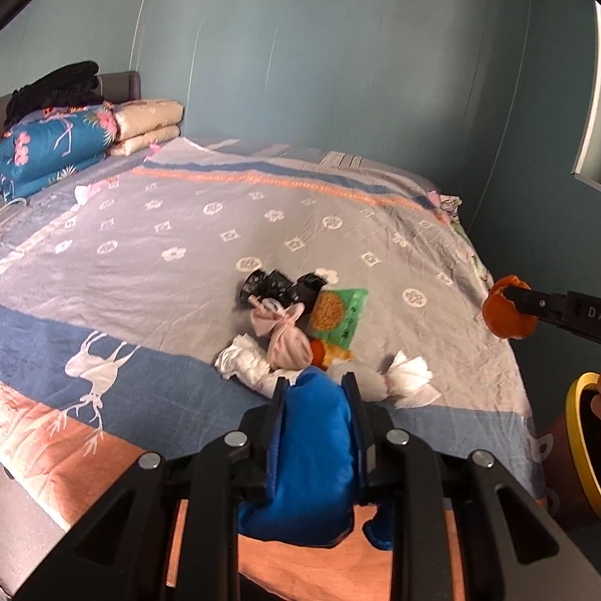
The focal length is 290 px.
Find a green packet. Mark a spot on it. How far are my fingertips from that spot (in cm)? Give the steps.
Where the fingertips would meet: at (313, 388), depth ≈ 13.1 cm
Green packet: at (333, 320), depth ≈ 35.1 cm
Forward = object depth - fingertip depth = 35.1 - 13.1 = 22.0 cm
Right of the fingertips ≈ 2.3 cm
Down from the fingertips ≈ -2.7 cm
Total distance = sqrt(forward^2 + right^2 + down^2) = sqrt(22.0^2 + 2.3^2 + (-2.7)^2) = 22.3 cm
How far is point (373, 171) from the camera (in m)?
0.888
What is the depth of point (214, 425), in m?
0.253
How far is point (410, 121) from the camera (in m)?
1.300
